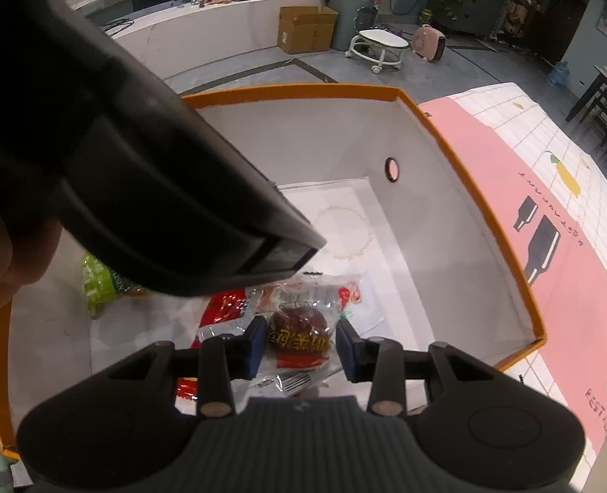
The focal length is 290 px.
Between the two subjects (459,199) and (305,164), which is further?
(305,164)

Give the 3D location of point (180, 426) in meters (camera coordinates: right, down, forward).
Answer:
(-0.025, 0.036, 0.047)

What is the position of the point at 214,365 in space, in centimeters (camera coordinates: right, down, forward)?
(-2.5, 3.3, 7.5)

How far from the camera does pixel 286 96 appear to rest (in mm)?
190

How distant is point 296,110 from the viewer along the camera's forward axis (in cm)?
20.3

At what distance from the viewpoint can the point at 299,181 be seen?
27.6cm

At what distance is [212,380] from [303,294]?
0.084 metres

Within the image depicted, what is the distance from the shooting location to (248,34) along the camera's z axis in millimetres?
1167

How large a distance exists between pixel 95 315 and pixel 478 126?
0.593 metres

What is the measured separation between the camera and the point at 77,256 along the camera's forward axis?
20.9 cm

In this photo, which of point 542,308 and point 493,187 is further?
point 493,187

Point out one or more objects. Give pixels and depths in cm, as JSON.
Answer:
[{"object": "green packet", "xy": [98, 283], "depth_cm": 18.6}, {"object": "dark red date", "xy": [297, 332], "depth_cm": 13.2}]

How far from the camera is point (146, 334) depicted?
0.206 m

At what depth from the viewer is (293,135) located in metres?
0.223

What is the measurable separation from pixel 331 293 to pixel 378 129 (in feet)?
0.510

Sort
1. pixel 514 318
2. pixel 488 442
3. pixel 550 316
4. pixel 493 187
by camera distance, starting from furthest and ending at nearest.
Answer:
1. pixel 493 187
2. pixel 550 316
3. pixel 514 318
4. pixel 488 442

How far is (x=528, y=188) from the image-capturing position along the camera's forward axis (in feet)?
1.154

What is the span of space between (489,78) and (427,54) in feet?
2.111
